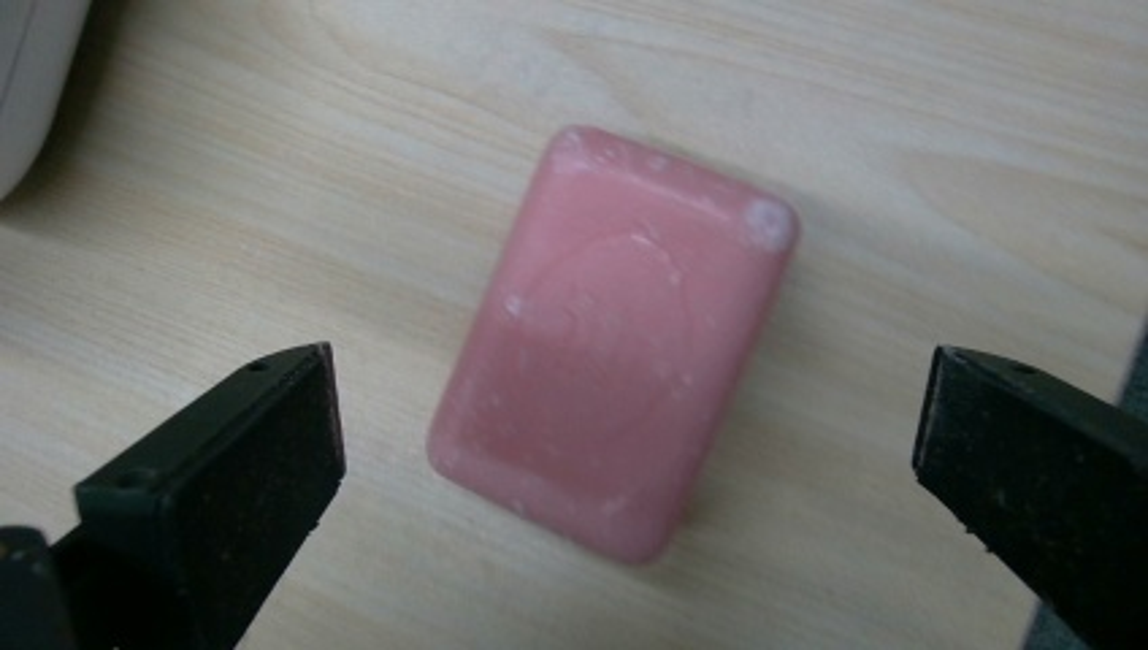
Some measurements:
Prompt: i need the depth for the dish
Response: 132 mm

Prompt: Edge to edge, how wide is the pink soap bar?
Response: 50 mm

Prompt: How long is the pink soap bar in reality?
Response: 75 mm

